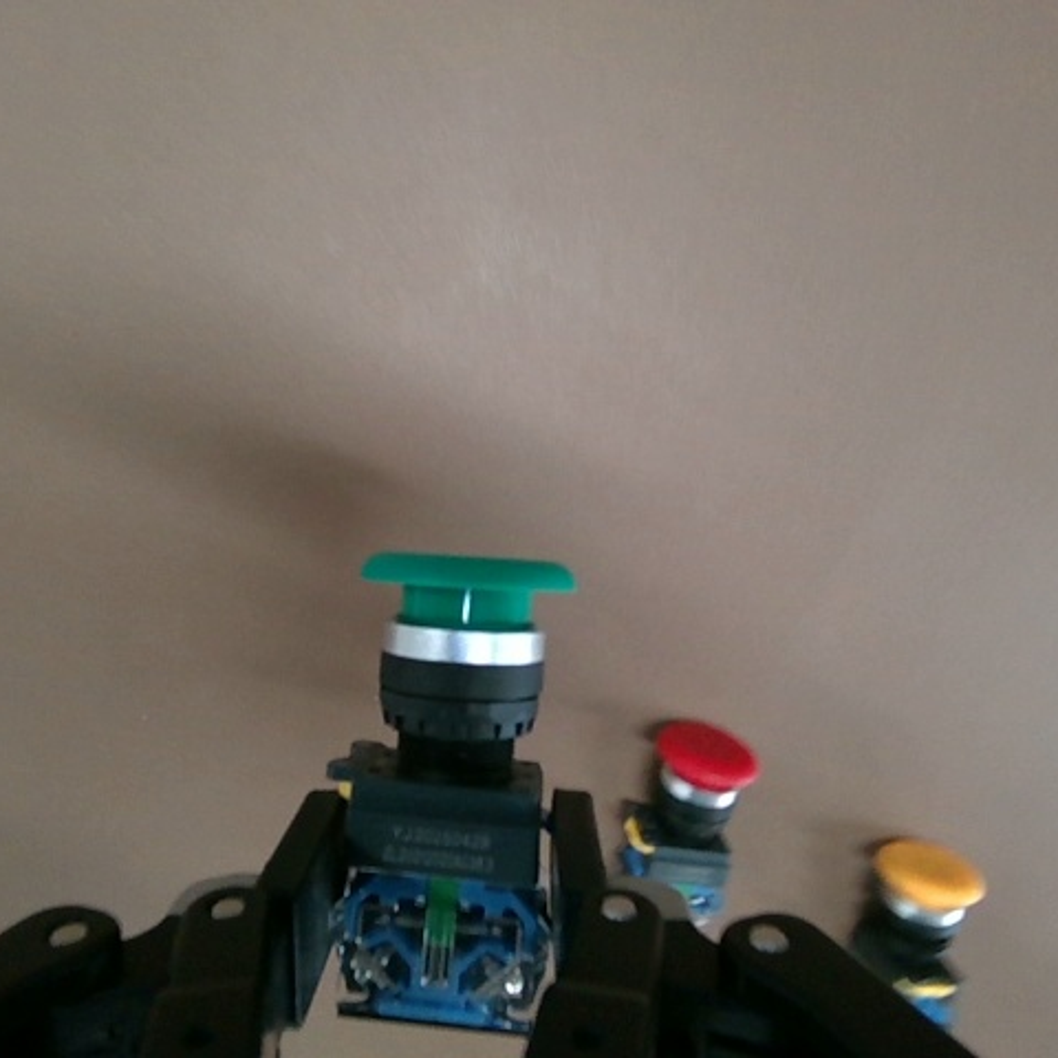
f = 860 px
To head to the green cap at [450, 589], should the red-capped button move down or up in the image?
up
Does the red-capped button have a width smaller than 3 inches?
Yes
If the red-capped button were picked up and set down at the green cap at [450, 589], which way would it have moved across the image: left or right?
left
With the camera as the reference point, is the red-capped button closer or farther than the green cap at [450, 589]?
farther
